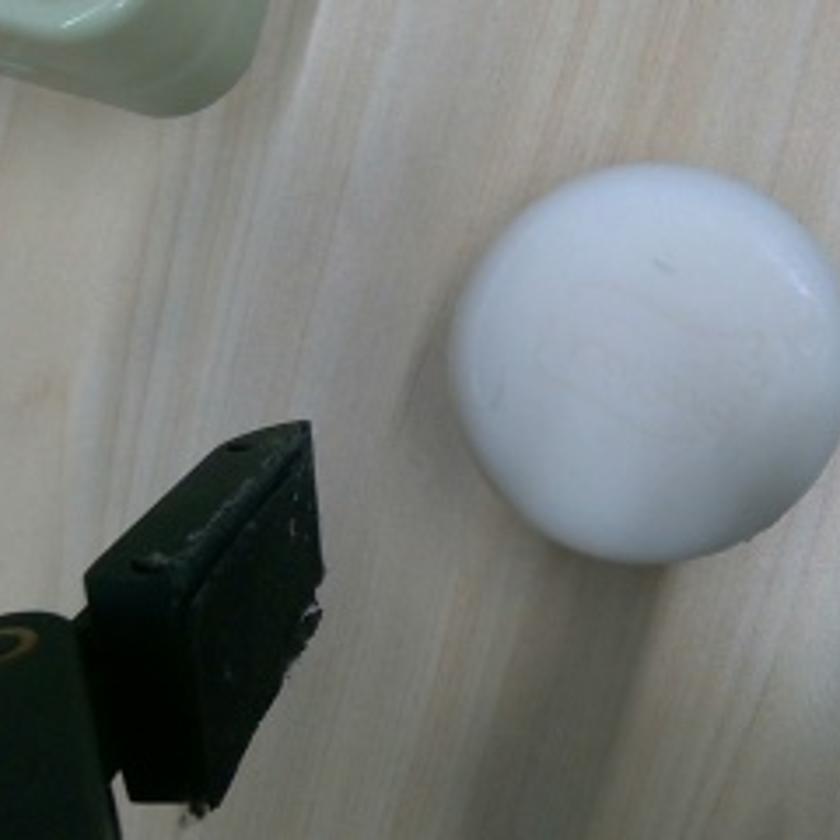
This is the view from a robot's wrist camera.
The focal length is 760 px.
Q1. Before I pick it up, is the white ball at [652, 362] wider than 3 inches?
[1] No [2] Yes
A1. 1

Q2. Along the viewing direction, how far away is the white ball at [652, 362]?
[1] 5 inches [2] 3 inches
A2. 1

